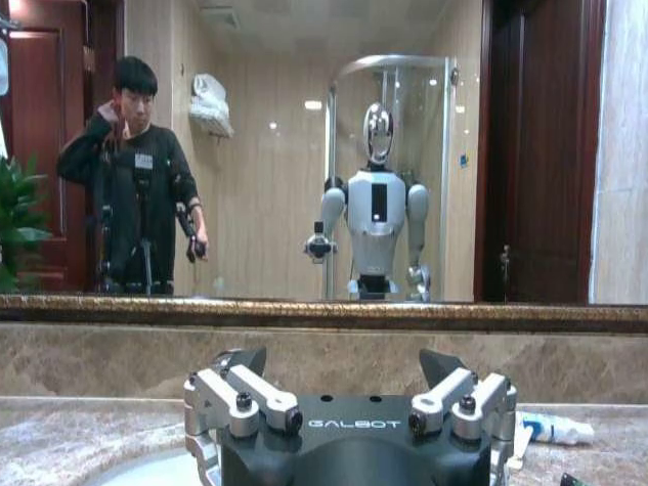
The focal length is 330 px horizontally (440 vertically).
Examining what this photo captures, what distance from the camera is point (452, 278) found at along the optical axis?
73.21 inches

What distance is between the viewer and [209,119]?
253.0cm

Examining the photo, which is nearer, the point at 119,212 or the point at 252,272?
the point at 119,212

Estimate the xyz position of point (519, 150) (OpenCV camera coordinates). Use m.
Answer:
(0.883, -0.311, 1.482)

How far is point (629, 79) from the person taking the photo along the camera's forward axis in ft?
3.18

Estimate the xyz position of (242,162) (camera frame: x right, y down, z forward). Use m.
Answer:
(-0.607, -0.448, 2.466)

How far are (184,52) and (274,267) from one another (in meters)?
1.31

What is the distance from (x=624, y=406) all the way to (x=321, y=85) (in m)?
2.28

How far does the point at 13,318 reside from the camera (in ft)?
2.29

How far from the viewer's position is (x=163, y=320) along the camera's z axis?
0.70 meters

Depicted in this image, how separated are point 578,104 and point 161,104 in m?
2.20

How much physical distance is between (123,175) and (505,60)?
5.827 feet

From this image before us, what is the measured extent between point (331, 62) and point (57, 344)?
2.28m

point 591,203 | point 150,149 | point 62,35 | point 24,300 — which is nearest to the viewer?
point 24,300

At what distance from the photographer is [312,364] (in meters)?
0.70

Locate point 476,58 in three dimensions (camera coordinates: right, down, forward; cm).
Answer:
(82.5, -74.6, 178.0)

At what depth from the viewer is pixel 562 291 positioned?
46.05 inches

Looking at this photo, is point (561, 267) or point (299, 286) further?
point (299, 286)

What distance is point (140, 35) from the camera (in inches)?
84.36

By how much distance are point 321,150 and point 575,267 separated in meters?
1.75

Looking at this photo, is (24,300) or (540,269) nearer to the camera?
(24,300)

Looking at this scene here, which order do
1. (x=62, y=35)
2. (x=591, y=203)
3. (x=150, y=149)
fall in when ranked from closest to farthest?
(x=591, y=203) < (x=150, y=149) < (x=62, y=35)

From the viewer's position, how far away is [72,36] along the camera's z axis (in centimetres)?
203.6
